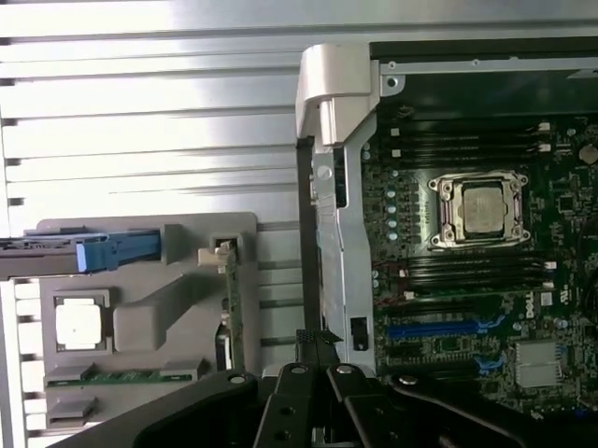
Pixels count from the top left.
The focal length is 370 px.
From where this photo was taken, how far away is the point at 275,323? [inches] 15.1 in
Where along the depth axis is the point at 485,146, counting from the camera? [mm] 361 mm
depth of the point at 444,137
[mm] 360 mm
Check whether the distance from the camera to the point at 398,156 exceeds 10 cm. yes
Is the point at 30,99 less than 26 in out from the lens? yes
